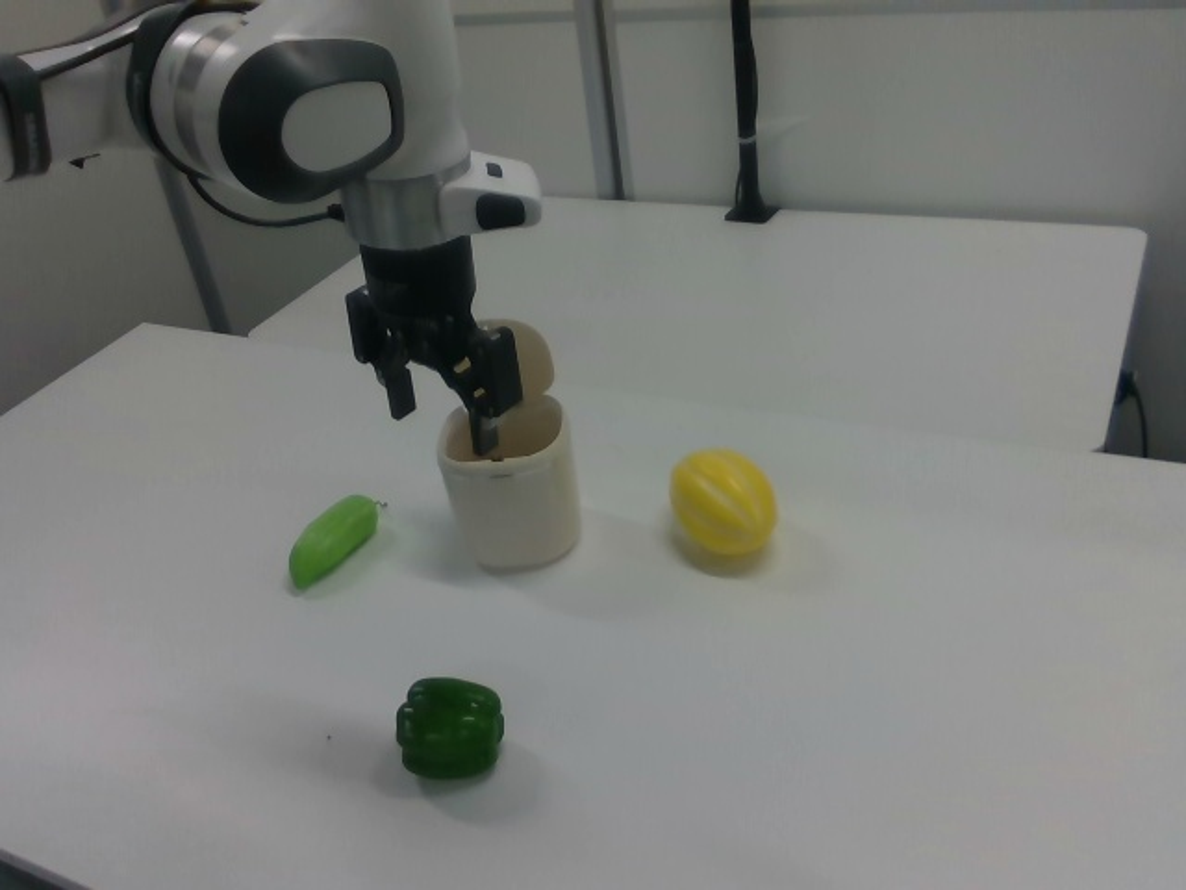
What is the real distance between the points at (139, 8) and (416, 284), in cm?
22.8
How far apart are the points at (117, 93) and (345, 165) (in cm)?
14.5
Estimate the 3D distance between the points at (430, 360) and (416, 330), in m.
0.024
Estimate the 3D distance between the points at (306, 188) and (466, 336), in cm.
17.5
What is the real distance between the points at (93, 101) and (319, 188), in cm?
14.2
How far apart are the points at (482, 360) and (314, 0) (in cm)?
24.9
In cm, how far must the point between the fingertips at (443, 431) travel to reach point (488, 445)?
5.4
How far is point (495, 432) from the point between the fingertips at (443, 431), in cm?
5.8
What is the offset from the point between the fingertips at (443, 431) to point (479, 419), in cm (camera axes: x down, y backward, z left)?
-0.7, 4.8, -3.2
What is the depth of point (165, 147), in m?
0.656
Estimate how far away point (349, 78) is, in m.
0.613
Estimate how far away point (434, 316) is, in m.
0.757
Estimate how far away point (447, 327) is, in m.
0.770
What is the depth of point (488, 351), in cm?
75.5
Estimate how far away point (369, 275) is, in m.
0.753
